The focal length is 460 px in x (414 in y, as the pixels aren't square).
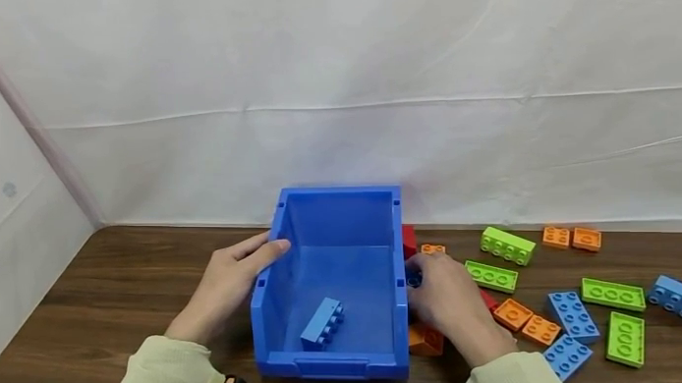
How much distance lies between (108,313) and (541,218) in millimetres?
600

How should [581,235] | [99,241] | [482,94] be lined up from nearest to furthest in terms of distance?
[482,94] → [581,235] → [99,241]

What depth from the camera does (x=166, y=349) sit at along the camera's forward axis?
40.4 centimetres

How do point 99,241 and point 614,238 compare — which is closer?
point 614,238

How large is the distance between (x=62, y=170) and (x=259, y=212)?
0.280m

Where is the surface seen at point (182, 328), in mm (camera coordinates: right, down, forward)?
(-150, 143, 426)

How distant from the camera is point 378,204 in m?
0.613

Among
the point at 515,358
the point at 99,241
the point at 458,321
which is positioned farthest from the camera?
the point at 99,241

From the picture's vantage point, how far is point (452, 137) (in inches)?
22.87

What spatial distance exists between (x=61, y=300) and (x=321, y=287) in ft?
1.151

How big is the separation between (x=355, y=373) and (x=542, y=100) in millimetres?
395

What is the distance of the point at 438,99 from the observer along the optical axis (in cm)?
55.2

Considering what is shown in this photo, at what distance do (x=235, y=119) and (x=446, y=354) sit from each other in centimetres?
39.9

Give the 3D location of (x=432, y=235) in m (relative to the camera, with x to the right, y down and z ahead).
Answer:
(0.132, 0.070, 0.665)

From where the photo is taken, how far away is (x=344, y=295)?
0.577m

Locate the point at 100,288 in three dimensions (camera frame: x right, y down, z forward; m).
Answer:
(-0.329, 0.147, 0.619)

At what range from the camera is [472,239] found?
657mm

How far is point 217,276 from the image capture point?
0.468 m

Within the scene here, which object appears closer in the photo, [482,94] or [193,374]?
[193,374]

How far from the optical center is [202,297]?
1.469ft

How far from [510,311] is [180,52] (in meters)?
0.498

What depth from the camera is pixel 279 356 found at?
0.452 meters
